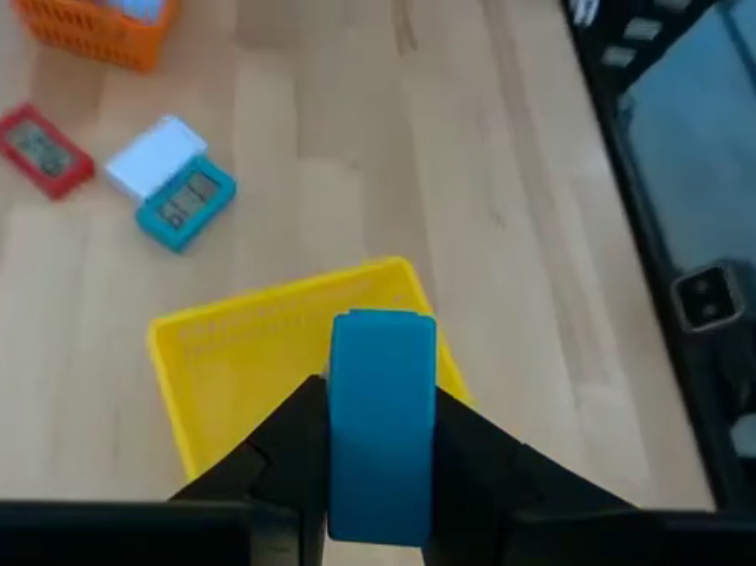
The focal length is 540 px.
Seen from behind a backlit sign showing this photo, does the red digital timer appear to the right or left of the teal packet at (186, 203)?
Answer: right
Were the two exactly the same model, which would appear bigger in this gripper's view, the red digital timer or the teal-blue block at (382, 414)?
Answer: the teal-blue block
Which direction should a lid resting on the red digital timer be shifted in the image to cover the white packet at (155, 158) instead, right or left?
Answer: right
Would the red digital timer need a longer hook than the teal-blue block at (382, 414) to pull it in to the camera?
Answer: yes
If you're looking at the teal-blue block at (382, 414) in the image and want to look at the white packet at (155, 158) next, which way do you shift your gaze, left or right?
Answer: left
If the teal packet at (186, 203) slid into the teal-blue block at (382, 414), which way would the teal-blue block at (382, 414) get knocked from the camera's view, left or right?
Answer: right
